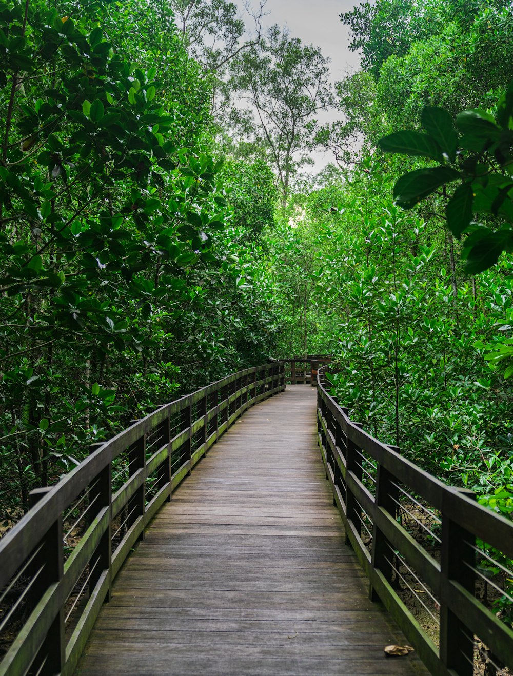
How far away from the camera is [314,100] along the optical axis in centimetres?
3092

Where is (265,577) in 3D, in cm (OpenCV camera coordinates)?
(7, 180, 403)

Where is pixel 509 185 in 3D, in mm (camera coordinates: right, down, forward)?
(533, -321, 1131)

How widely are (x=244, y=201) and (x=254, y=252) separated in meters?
2.14

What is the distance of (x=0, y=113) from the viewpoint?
6.20m

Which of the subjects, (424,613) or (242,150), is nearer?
(424,613)

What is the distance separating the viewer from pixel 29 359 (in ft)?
19.6

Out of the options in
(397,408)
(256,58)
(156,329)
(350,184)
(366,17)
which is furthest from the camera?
(256,58)

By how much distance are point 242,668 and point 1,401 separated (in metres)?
3.04

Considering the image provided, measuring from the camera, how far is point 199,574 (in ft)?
13.3

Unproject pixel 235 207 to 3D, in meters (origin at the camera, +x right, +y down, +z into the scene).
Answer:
(-0.76, -4.78, 19.70)

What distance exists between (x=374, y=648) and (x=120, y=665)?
1373 mm

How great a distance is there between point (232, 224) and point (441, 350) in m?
10.6

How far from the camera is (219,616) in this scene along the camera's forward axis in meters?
3.36

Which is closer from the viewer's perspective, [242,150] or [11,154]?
[11,154]

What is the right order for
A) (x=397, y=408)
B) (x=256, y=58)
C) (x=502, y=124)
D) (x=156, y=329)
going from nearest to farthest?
(x=502, y=124) < (x=397, y=408) < (x=156, y=329) < (x=256, y=58)

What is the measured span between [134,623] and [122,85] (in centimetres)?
363

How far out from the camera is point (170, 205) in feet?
16.7

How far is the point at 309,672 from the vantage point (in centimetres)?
275

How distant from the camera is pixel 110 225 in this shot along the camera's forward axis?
3.50 metres

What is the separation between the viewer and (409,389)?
6242 mm

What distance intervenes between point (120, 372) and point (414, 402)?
3863 millimetres
